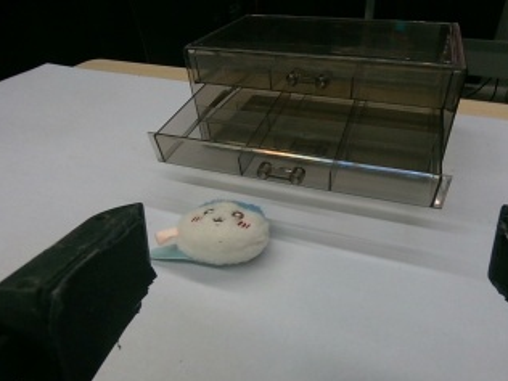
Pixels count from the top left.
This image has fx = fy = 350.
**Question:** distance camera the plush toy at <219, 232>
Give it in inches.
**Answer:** 9.0

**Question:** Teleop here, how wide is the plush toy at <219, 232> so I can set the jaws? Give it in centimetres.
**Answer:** 4.5

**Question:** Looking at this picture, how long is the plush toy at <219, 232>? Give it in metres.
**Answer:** 0.079

